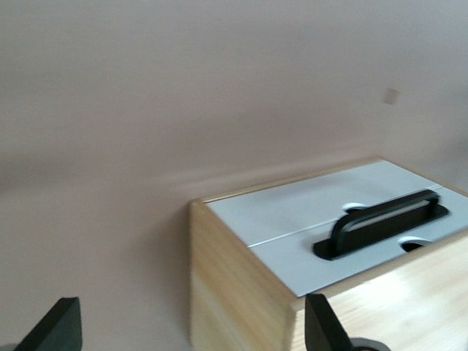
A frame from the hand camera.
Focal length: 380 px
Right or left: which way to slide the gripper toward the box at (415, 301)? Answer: right
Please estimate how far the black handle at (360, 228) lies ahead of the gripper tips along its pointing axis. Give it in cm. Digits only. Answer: 22.1
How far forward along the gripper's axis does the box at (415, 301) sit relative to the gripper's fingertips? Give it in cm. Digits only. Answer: 22.9
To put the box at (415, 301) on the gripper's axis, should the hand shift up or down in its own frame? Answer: down
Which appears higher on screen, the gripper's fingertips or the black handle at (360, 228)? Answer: the black handle at (360, 228)
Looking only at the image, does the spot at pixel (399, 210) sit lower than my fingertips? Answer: no
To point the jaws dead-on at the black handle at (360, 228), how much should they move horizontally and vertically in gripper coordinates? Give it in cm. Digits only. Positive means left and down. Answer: -15.4, 2.8
